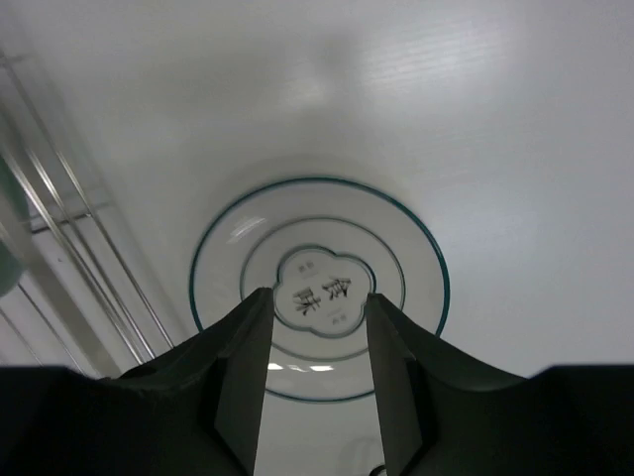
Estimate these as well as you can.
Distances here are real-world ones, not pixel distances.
What distance separates the spot at pixel <300, 223> from the spot at pixel <541, 108>?
Answer:
18.8 cm.
Please estimate how far the spot at pixel <139, 23> lies from the spot at pixel <503, 74>.
Answer:
24.3 cm.
Checking: how far is the spot at pixel <139, 377> from my camera right now?
Answer:
7.1 cm.
Calculate the distance from the spot at pixel <139, 377> to the spot at pixel <377, 124>.
Answer:
23.9 cm.
Would you say the spot at pixel <377, 124> lies more than 60 cm from where the camera is?
Answer:
No.
Can you tell how far the spot at pixel <503, 74> is from the camera?
Answer:
25.9 cm.
